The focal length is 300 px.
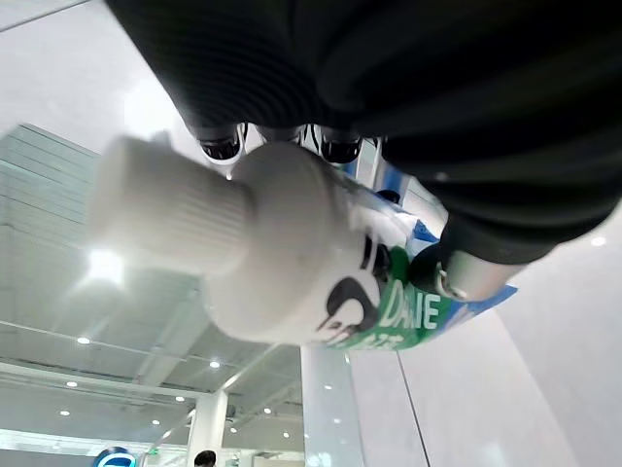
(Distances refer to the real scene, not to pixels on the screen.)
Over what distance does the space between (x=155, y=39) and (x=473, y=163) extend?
0.248 feet

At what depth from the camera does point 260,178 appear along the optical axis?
7.7 cm

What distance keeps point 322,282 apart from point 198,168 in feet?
0.12

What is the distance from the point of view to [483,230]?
7.9cm

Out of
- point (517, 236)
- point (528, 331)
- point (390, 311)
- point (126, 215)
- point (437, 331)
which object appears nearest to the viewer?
point (126, 215)

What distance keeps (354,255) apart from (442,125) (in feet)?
0.13

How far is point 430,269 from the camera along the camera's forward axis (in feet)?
0.36

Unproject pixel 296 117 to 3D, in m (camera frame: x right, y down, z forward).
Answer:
(-0.006, -0.038, 0.085)

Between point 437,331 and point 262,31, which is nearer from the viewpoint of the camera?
point 262,31

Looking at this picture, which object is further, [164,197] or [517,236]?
[517,236]

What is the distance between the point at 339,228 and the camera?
0.08m

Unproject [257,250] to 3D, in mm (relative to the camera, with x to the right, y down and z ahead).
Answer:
(-15, 0, 72)

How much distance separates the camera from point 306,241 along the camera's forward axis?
0.07 metres

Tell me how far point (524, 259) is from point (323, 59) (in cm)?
7.2

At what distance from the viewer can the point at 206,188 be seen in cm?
6.0

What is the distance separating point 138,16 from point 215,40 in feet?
0.05

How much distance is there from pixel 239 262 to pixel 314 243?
0.061 ft

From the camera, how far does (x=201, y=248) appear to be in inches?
2.54

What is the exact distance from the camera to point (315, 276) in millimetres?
73

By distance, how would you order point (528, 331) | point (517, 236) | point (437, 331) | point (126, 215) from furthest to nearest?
point (528, 331), point (437, 331), point (517, 236), point (126, 215)

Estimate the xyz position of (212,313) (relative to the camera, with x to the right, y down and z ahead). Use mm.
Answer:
(-28, 17, 81)

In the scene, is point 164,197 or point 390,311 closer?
point 164,197

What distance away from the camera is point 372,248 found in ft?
0.31
